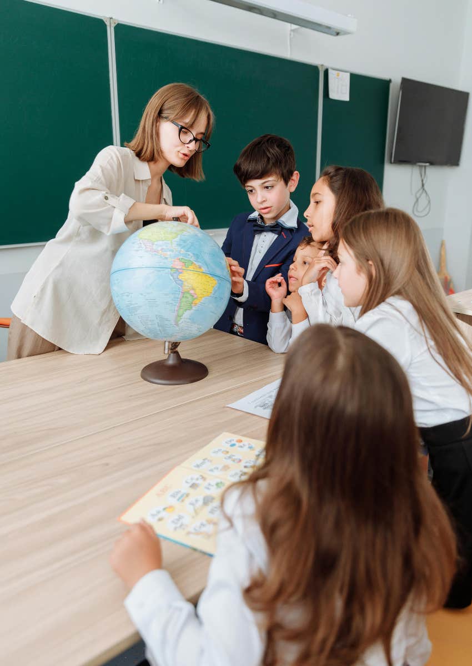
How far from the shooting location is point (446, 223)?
5.79m

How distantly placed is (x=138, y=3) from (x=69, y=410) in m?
2.79

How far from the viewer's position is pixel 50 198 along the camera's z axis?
2889 mm

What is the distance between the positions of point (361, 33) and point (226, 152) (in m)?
1.80

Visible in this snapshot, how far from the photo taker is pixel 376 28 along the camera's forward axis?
14.5ft

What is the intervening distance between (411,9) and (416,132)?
107cm

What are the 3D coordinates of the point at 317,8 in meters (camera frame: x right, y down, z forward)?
(0.50, -2.01, 3.19)

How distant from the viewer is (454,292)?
6004 millimetres

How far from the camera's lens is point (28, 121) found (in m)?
2.71

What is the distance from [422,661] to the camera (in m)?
0.81

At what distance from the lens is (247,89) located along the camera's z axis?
3.66 m

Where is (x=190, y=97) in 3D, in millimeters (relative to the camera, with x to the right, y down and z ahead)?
(-152, -784, 1709)

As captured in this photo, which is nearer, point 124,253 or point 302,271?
point 124,253

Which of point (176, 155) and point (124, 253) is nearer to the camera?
point (124, 253)

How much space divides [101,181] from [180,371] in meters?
0.66

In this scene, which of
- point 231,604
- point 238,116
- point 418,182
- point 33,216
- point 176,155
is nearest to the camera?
point 231,604

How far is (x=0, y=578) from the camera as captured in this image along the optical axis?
749 mm

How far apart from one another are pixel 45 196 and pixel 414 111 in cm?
361

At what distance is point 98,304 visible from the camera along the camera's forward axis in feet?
5.67

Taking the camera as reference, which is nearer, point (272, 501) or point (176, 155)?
point (272, 501)

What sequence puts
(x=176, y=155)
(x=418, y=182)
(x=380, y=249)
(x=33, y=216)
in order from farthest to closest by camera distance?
(x=418, y=182) → (x=33, y=216) → (x=176, y=155) → (x=380, y=249)

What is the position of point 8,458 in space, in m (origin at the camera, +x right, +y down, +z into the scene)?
(-0.48, 0.26, 1.08)

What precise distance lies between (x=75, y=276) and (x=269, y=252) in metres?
0.76
